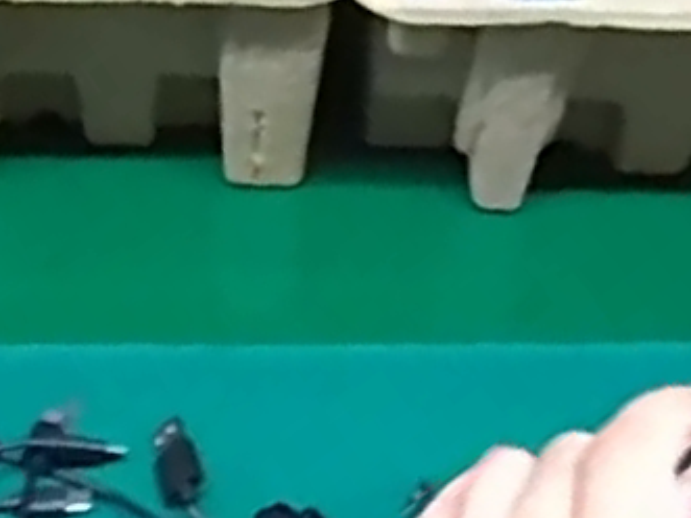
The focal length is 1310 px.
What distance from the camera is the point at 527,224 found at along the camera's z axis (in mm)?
573

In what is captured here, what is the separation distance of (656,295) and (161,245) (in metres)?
0.207

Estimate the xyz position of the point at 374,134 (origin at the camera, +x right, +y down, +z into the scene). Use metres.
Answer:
(0.012, -0.055, 0.584)

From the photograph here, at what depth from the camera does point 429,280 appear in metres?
0.581

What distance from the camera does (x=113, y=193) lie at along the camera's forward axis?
1.874 feet

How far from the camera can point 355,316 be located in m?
0.582

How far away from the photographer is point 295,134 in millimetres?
540

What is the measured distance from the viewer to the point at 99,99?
21.78 inches

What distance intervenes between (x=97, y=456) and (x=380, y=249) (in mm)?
185

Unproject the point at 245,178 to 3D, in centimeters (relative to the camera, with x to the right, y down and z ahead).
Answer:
(-4.3, -3.4, 55.3)

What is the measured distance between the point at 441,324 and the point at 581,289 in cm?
6.0

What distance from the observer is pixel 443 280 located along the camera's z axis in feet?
1.902

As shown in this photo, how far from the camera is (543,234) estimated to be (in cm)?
57.2

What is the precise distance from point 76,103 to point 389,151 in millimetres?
139

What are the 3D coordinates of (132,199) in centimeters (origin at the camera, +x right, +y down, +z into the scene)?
(-9.4, -2.6, 57.2)

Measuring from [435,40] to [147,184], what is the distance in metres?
0.153

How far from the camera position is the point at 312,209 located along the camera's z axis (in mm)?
581

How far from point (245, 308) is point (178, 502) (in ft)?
0.533
